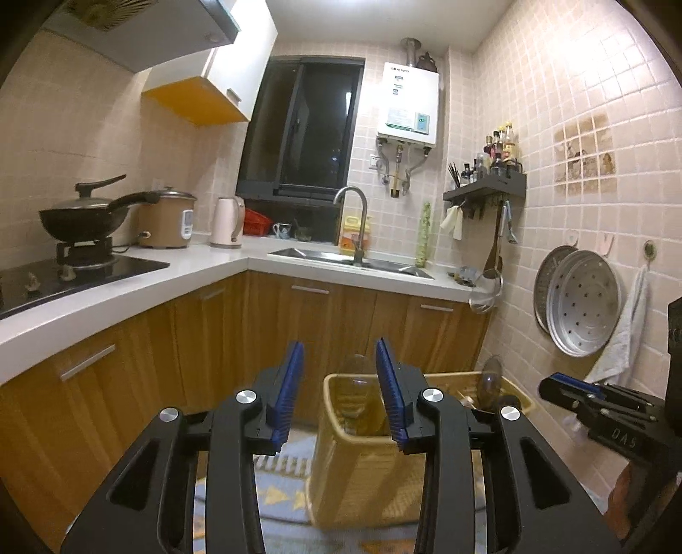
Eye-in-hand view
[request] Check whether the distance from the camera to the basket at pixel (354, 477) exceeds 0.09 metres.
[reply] yes
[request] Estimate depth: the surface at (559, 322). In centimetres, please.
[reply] 54.4
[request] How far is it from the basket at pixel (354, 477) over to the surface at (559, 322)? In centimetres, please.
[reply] 72.6
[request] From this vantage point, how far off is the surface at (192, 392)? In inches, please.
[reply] 26.1
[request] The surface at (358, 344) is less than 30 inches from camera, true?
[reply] no
